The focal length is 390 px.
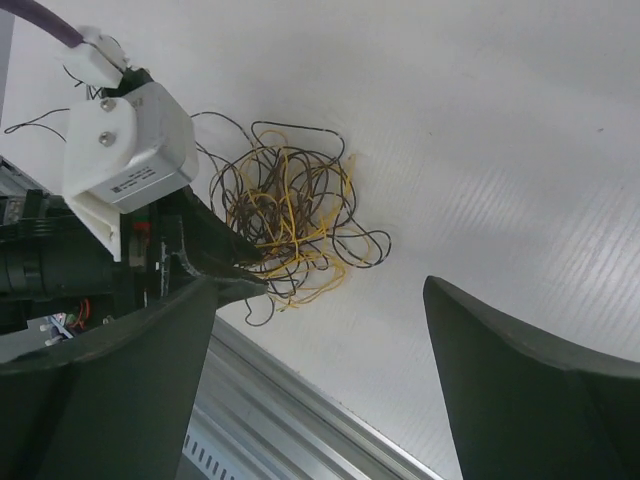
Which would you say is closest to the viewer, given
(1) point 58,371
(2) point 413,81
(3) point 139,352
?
(1) point 58,371

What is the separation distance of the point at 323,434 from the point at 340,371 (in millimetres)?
63

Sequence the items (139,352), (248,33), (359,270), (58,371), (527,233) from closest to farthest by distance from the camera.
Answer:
1. (58,371)
2. (139,352)
3. (527,233)
4. (359,270)
5. (248,33)

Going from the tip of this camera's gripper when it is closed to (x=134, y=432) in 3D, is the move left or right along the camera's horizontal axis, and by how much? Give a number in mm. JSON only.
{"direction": "left", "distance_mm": 41}

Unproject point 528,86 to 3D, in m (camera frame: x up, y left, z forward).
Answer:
(0.100, -0.132, 0.249)

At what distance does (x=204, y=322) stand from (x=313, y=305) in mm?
200

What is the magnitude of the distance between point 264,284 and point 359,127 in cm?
14.1

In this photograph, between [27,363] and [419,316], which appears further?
[419,316]

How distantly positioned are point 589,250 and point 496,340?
19.7 cm

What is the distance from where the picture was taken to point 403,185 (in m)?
0.29

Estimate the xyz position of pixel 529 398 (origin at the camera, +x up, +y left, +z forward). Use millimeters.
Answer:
(-30, -40, 74)

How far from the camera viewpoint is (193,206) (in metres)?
0.24

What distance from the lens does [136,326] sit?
94 mm

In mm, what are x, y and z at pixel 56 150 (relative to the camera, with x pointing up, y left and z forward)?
(113, 330, 475)

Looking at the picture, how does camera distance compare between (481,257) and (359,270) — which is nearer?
(481,257)

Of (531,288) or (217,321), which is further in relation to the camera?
(217,321)

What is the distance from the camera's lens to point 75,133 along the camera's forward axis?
0.17 meters

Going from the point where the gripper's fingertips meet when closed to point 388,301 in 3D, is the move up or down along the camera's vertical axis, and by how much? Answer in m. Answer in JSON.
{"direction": "down", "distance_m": 0.028}

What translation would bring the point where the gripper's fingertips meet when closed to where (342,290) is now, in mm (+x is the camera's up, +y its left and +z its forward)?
(-21, -17, 168)

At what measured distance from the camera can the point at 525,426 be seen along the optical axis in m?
0.08

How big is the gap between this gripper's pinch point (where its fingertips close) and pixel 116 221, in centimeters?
10.9

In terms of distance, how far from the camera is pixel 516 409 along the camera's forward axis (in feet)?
0.26

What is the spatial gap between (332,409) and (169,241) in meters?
0.21

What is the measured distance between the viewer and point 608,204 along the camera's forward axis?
233mm

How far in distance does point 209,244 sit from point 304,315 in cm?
11.1

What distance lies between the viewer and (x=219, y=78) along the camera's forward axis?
35.8 centimetres

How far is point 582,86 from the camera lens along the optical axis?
9.27 inches
